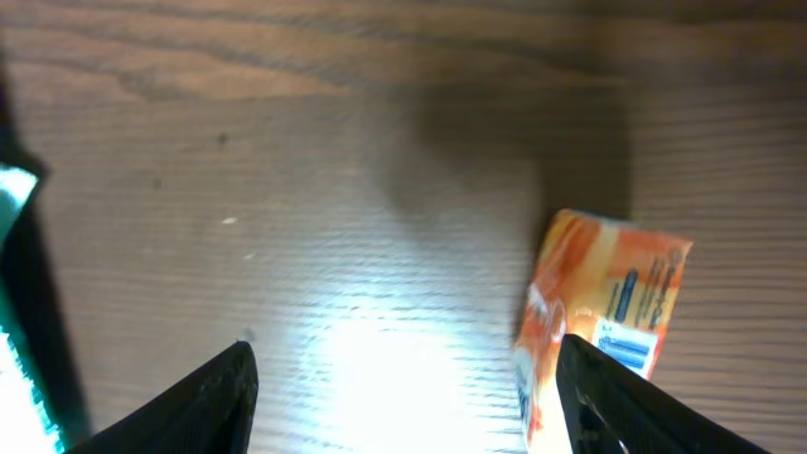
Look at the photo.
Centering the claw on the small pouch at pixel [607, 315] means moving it 57 millimetres to the right and 2 millimetres up.
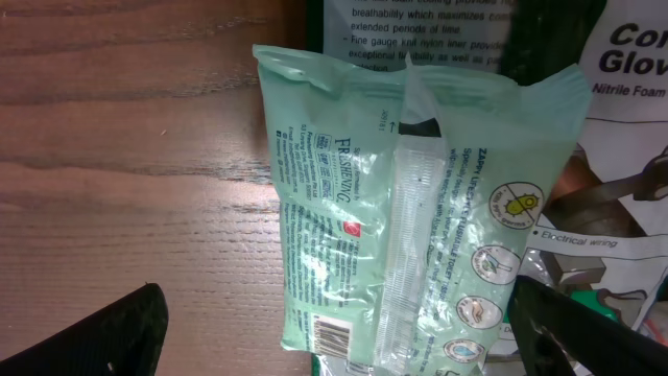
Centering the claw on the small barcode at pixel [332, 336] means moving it 1 millimetre to the right and 35 millimetres down.
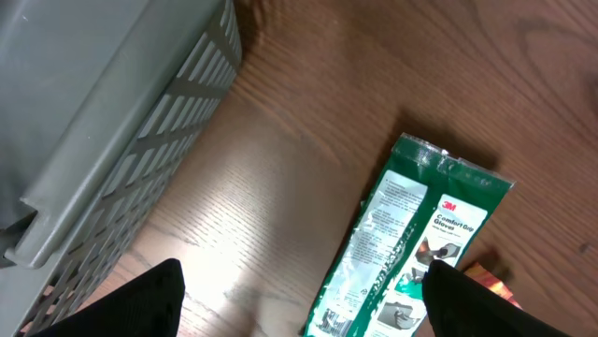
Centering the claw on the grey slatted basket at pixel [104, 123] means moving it 90 millimetres to the left and 30 millimetres up.
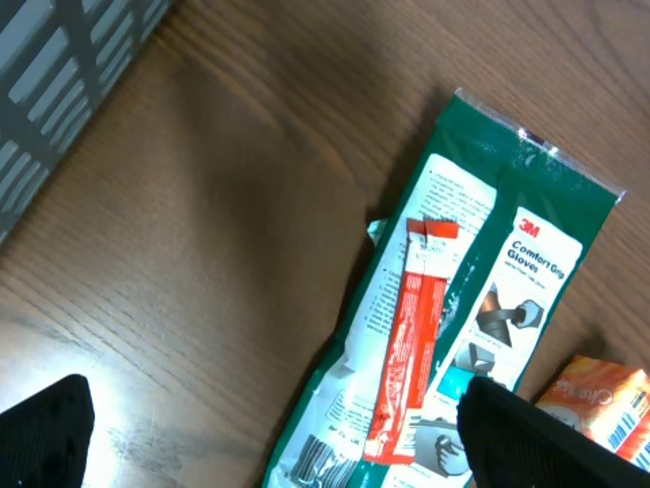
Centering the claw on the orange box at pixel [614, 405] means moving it 221 millimetres to the right and 145 millimetres down.
